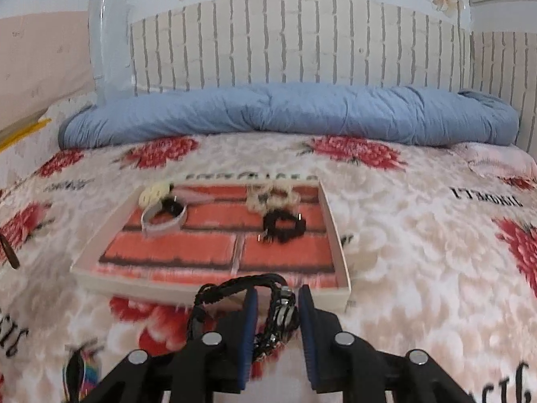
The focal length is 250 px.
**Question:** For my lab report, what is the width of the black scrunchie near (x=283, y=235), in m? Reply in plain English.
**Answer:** The width across the black scrunchie near (x=283, y=235) works out to 0.059 meters.

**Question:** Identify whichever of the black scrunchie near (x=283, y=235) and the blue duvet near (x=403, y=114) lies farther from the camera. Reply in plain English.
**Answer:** Of the black scrunchie near (x=283, y=235) and the blue duvet near (x=403, y=114), the more remote from the camera is the blue duvet.

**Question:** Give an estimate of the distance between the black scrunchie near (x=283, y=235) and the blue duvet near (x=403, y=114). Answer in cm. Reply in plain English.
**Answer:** The 3D distance between the black scrunchie near (x=283, y=235) and the blue duvet near (x=403, y=114) comes to 65.7 centimeters.

